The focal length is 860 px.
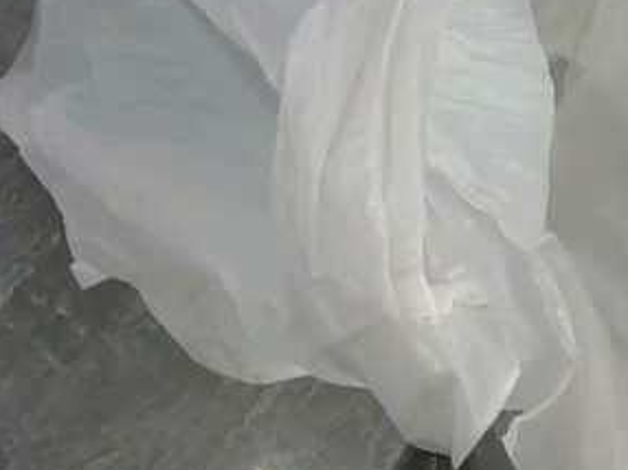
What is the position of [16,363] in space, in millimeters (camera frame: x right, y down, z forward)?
(-107, 48, 333)

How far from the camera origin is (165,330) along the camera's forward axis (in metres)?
0.353

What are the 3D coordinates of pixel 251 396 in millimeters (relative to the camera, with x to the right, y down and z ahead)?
(-25, 66, 357)

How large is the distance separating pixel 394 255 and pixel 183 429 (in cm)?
24.3

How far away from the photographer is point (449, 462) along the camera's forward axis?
117 mm

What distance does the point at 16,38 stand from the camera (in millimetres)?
366

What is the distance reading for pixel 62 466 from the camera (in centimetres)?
32.8

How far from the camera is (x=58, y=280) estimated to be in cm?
34.6

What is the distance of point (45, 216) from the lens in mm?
351

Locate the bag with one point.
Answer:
(407, 172)

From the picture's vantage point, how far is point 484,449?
12.3 cm

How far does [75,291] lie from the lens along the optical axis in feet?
1.137

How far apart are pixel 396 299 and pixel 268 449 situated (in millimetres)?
248
